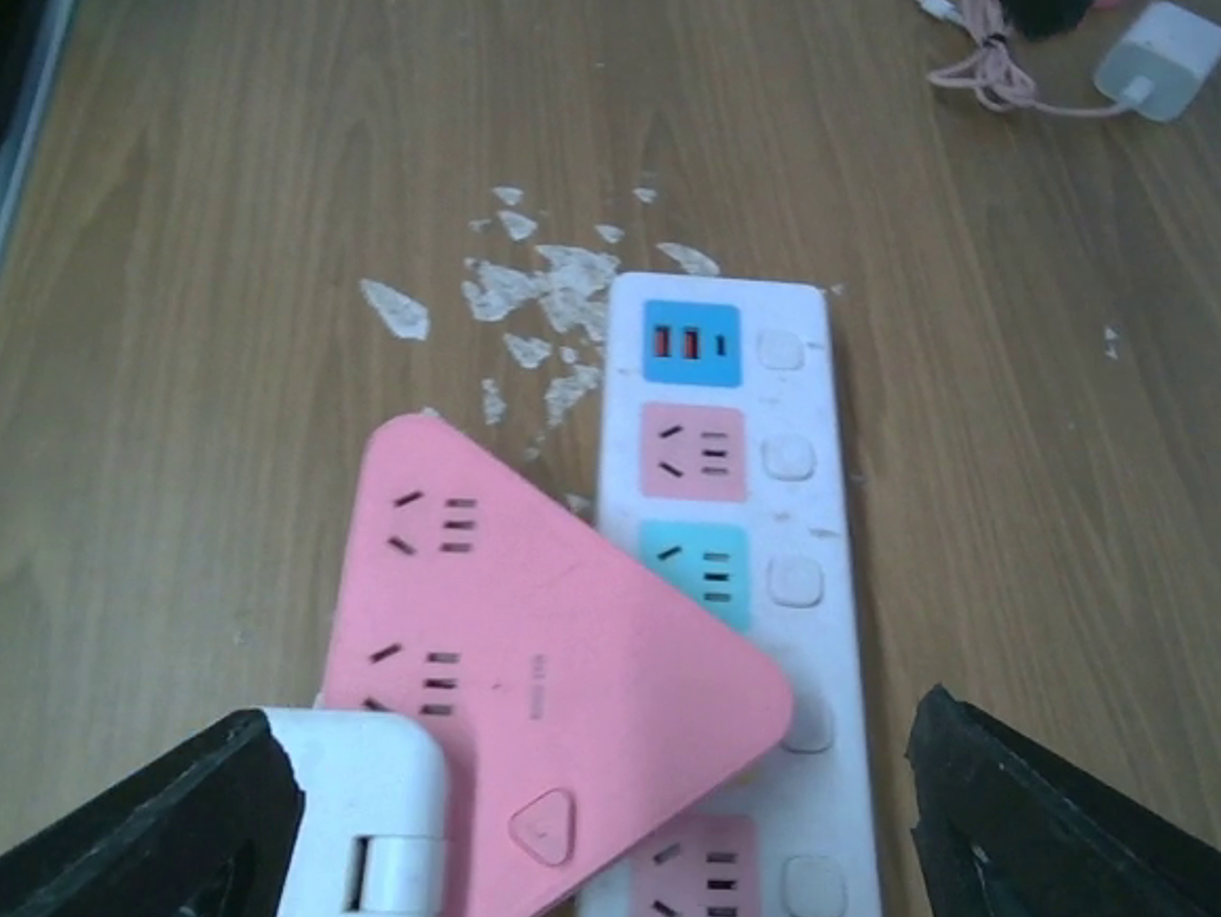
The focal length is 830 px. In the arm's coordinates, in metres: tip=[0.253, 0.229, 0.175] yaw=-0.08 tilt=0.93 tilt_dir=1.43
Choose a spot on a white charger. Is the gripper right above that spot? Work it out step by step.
White charger: pixel (1167, 55)
Spot straight below the gripper: (566, 821)
Offset right in the image ≈ 0.274 m
Offset up in the image ≈ 0.327 m
Image right, in the arm's axes = (cos(yaw), sin(yaw)) = (cos(-0.08), sin(-0.08)) = (0.997, -0.080)
Image up, in the arm's axes = (-sin(yaw), cos(yaw)) = (0.080, 0.997)
Move = offset right · image right + offset up · image up = 0.274 · (0.997, -0.080) + 0.327 · (0.080, 0.997) = (0.299, 0.304) m
Goal = tip + move = (0.253, 0.229) + (0.299, 0.304) = (0.552, 0.533) m
Length of the move = √(0.299² + 0.304²) = 0.426 m
Lined up (within 0.02 m)? 0.426 ≥ 0.02, so no
